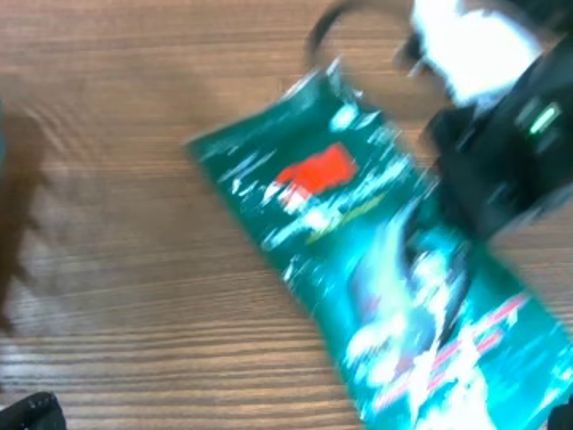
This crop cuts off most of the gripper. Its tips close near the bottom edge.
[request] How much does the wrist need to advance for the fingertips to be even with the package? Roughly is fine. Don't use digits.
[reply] Seventeen centimetres.
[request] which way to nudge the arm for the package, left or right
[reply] Right.
